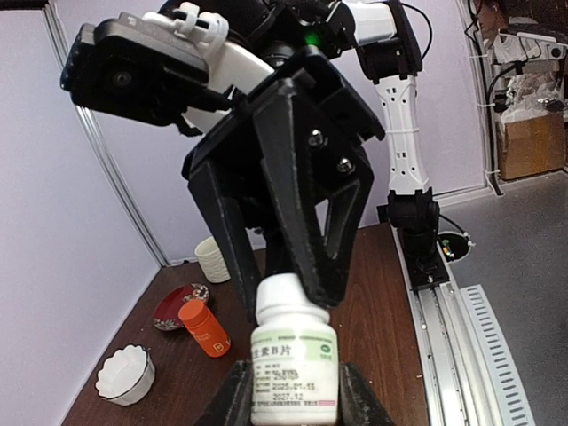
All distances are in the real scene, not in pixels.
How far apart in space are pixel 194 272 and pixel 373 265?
488mm

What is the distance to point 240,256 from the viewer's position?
0.118 meters

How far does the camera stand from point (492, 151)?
1.997 feet

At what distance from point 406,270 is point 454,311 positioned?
14.1cm

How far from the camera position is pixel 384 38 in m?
0.344

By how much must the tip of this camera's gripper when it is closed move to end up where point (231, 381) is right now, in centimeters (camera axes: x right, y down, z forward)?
(-1.9, -0.7, -1.6)

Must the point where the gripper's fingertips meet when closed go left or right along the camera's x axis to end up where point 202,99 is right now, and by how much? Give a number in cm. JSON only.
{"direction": "left", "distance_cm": 3.8}

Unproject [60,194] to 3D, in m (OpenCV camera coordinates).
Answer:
(-0.608, -0.072, 0.622)

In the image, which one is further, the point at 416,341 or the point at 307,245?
the point at 416,341

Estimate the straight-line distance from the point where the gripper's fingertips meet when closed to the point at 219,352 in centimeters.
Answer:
45.8

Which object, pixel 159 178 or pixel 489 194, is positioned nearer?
pixel 489 194

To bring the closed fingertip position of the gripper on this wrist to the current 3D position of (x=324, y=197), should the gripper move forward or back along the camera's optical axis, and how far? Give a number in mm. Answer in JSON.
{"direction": "forward", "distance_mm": 48}

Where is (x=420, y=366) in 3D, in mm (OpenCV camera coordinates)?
(178, 201, 357)

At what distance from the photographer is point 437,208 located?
18.53 inches

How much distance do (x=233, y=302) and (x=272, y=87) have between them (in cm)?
57.3

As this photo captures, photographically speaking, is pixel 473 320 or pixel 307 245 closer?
pixel 307 245

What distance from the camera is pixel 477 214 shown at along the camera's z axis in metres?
0.591

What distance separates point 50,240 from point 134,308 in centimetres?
30.0

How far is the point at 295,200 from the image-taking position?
100mm

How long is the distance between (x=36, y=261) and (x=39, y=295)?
8.1 cm

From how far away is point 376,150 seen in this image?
67.9 centimetres

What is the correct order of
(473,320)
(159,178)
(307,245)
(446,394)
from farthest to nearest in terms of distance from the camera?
(159,178) → (473,320) → (446,394) → (307,245)

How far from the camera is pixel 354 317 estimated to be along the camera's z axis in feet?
1.587

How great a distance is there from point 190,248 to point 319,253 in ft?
2.900

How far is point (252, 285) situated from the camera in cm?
11.3

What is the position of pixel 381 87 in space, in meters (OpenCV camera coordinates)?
(0.138, -0.209, 0.419)

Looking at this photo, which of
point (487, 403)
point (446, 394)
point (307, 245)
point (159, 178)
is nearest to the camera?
point (307, 245)
